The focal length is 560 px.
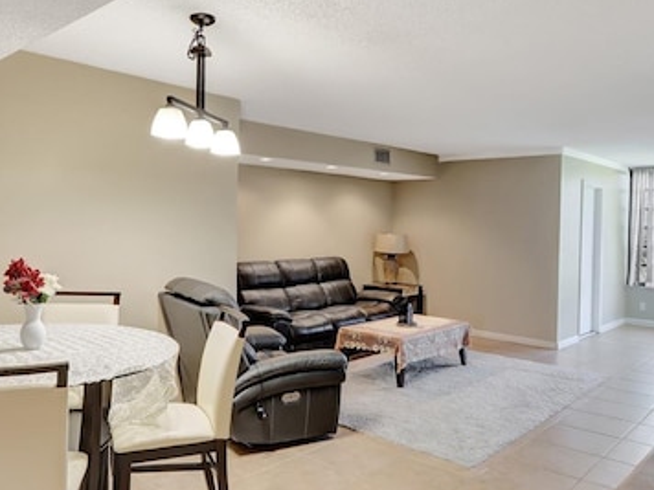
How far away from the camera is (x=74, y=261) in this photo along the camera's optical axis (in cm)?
343

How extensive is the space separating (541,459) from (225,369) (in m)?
2.29

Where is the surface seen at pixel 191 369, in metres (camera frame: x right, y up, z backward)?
(-0.90, -0.83, -3.66)

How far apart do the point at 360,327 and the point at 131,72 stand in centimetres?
310

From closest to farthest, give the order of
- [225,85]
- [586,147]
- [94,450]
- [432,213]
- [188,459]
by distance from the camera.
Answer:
1. [94,450]
2. [188,459]
3. [225,85]
4. [586,147]
5. [432,213]

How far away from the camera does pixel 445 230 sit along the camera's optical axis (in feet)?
26.0

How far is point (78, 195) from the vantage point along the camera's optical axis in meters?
3.44

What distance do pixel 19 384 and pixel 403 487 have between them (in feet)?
6.90

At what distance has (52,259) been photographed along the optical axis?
3.33m

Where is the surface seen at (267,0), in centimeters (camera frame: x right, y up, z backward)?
(-27, 109, -246)

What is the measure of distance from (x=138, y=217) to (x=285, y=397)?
61.5 inches

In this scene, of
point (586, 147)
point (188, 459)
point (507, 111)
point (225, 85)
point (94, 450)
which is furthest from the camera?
point (586, 147)

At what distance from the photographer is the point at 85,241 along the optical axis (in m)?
3.49

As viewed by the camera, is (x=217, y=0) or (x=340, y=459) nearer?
(x=217, y=0)

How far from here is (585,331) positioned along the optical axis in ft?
25.4

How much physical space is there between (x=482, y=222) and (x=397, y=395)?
3.53 metres

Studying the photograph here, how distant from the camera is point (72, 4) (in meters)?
1.84

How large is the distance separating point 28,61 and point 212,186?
1.49 metres

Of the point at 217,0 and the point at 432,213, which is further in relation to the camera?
the point at 432,213

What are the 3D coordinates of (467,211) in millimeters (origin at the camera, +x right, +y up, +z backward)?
(1891, 456, -7705)

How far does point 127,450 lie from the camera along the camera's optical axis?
219 centimetres

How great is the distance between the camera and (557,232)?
272 inches

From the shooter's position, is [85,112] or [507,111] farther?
[507,111]
